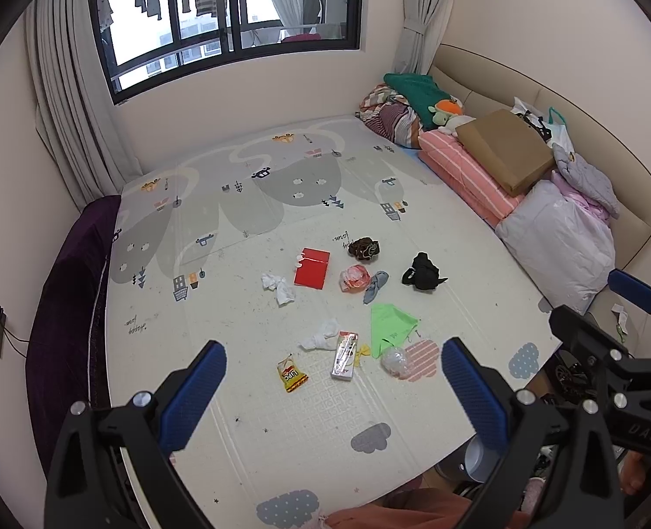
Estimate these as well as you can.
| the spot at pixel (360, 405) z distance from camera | 60.7 cm |
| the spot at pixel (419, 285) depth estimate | 78.7 cm |
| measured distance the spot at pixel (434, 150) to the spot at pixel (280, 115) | 95.5 cm |
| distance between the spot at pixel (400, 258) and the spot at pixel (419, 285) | 13.4 cm |
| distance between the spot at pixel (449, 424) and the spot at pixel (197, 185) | 137.8 cm |
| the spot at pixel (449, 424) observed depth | 55.8 cm |
